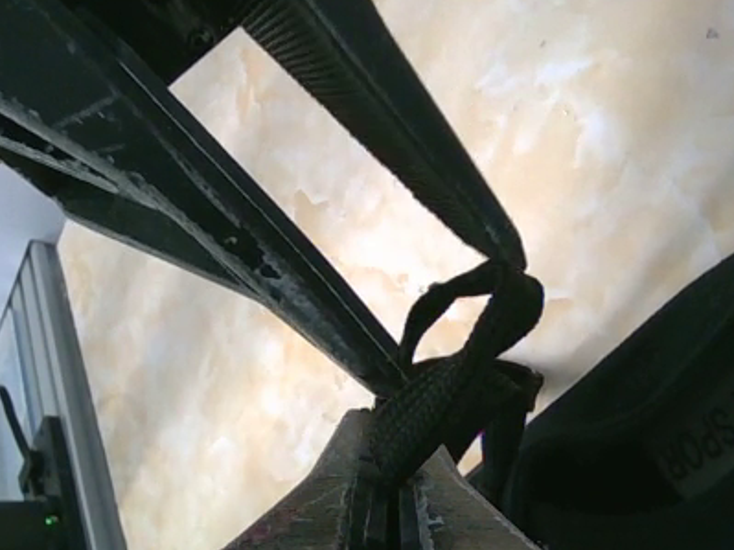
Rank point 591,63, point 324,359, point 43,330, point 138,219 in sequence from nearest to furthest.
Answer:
point 138,219, point 591,63, point 324,359, point 43,330

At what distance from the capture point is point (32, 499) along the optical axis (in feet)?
1.793

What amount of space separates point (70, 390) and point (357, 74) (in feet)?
1.777

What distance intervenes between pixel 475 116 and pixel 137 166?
201mm

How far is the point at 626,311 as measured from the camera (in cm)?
22.3

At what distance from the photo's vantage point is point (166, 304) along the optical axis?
49.0 centimetres

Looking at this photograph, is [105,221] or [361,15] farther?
[105,221]

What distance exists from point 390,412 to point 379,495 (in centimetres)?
2.2

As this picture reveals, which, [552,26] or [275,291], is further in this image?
[552,26]

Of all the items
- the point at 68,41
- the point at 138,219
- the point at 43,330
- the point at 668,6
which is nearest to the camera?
the point at 68,41

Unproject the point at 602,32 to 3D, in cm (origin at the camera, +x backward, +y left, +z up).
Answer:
(-24.9, -7.4, 7.6)

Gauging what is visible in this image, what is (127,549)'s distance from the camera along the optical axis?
477 mm

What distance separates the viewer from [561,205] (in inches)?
9.85

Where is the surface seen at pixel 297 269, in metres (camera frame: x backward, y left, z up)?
(-0.113, 0.010, 0.001)

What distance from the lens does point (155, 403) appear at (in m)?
0.479

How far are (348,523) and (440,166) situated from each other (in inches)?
1.98

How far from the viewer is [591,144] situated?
0.802ft

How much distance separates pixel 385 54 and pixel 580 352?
14.8cm

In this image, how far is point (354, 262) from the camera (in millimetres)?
336

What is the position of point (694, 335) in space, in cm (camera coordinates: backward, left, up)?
(-15.5, -6.6, -1.2)

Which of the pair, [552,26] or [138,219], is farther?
[552,26]

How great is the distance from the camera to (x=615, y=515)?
155 mm
